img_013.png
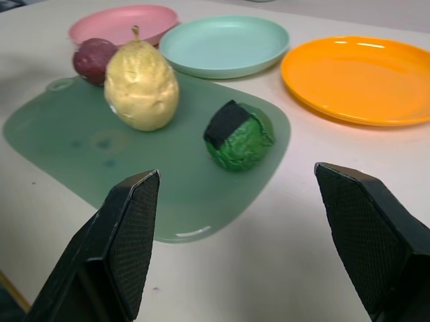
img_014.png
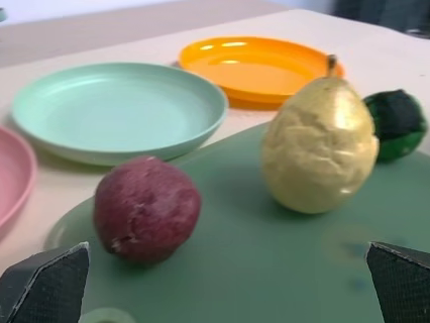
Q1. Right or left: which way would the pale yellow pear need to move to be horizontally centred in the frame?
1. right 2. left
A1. 2

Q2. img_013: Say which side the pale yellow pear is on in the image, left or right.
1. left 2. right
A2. 1

